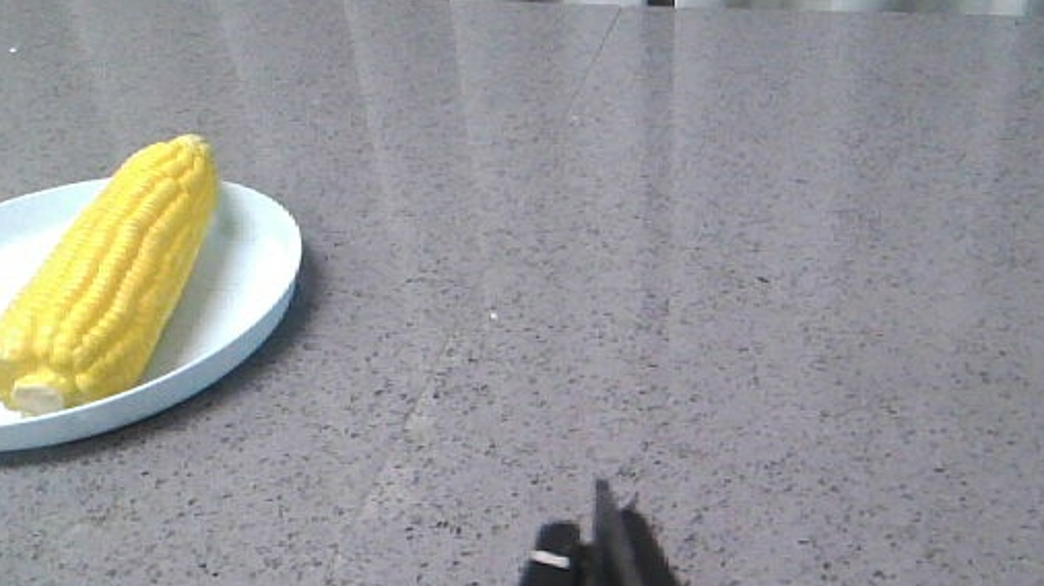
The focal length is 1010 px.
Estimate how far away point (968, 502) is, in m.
0.33
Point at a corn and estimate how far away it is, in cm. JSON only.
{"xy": [75, 341], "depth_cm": 35.9}
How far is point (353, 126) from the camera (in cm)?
58.7
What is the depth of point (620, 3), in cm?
75.6
